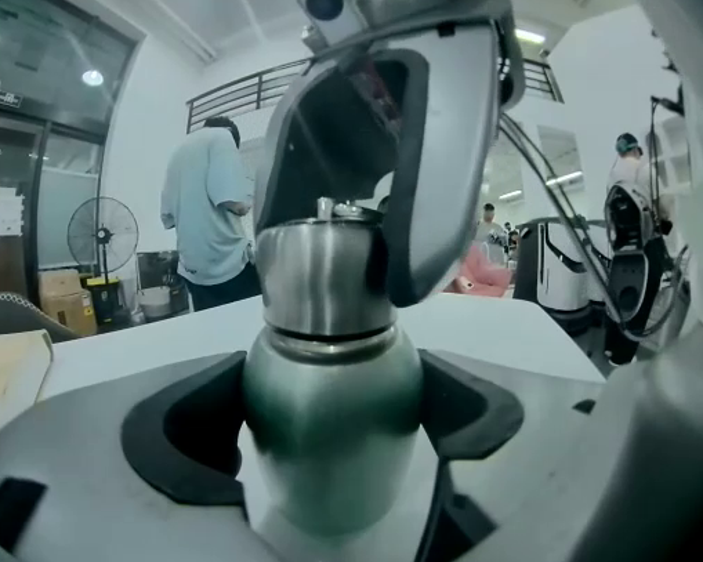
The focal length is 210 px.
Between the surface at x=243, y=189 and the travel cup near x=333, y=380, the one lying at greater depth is the surface at x=243, y=189.
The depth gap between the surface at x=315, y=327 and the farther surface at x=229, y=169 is 53.9 centimeters.
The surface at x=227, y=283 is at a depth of 75.6 centimeters.
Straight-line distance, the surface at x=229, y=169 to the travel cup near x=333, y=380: 81.3 centimeters.
